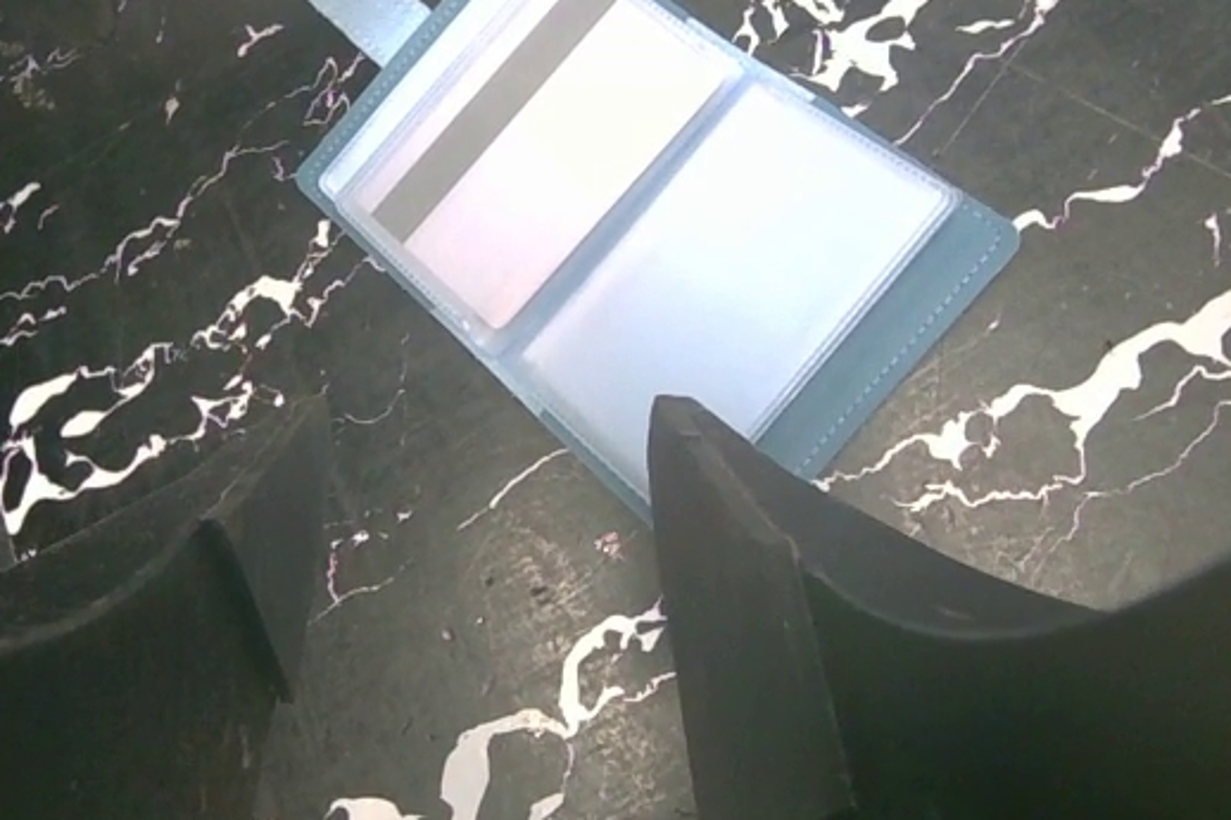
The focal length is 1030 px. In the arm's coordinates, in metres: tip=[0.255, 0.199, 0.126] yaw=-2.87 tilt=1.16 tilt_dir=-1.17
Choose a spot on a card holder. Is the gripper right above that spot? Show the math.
Card holder: pixel (664, 236)
Going straight down, the gripper lands at: (610, 472)
Error right in the image ≈ 0.016 m
Error up in the image ≈ 0.057 m
Image right, in the arm's axes = (cos(yaw), sin(yaw)) = (cos(-2.87), sin(-2.87)) = (-0.963, -0.268)
Image up, in the arm's axes = (-sin(yaw), cos(yaw)) = (0.268, -0.963)
Move = error right × image right + error up × image up = 0.016 × (-0.963, -0.268) + 0.057 × (0.268, -0.963) = (0.000, -0.059) m
Target = tip + move = (0.255, 0.199) + (0.000, -0.059) = (0.255, 0.140) m
Distance to move = √(0.000² + (-0.059)²) = 0.059 m
Lined up (within 0.02 m)? 0.059 ≥ 0.02, so no
